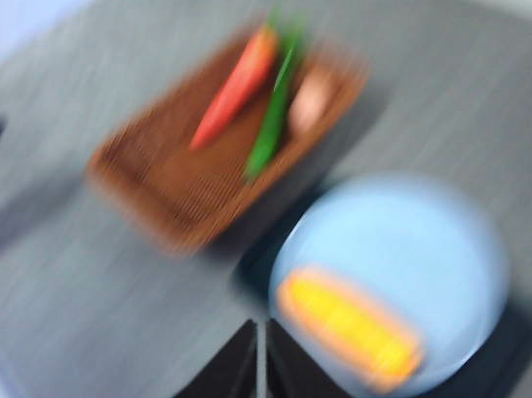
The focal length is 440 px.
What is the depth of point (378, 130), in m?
0.572
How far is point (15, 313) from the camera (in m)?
0.481
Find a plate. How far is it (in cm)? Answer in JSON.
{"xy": [417, 238], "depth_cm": 46.1}
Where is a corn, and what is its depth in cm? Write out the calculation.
Pixel: (349, 328)
Opposite edges: (285, 278), (412, 374)
Span in the image = √((412 - 285)² + (374 - 278)²) = 159 px
Real span ≈ 14.1 cm
Depth = focal length × real span / span in the image = 440 × 14.1 / 159 = 39.0 cm
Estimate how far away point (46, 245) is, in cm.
53.1
